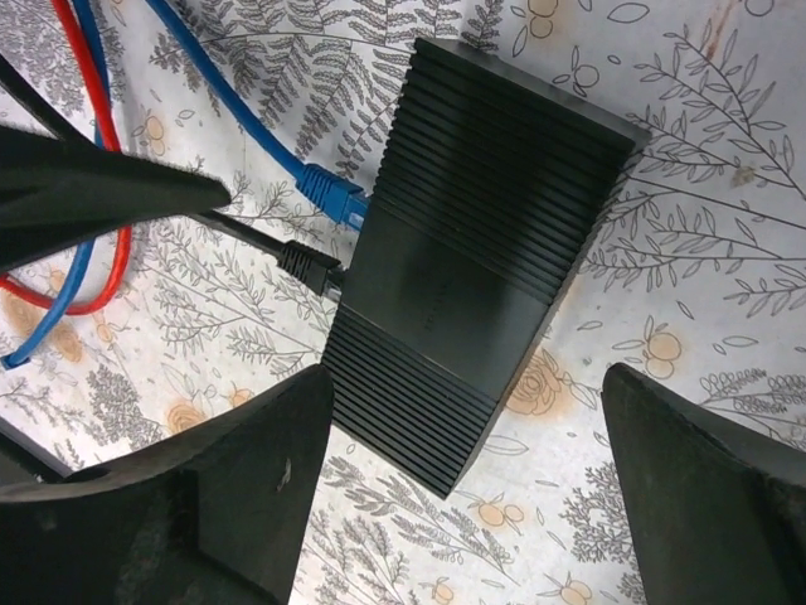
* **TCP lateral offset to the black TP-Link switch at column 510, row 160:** right by 1.2 centimeters
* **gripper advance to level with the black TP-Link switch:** 4.3 centimeters
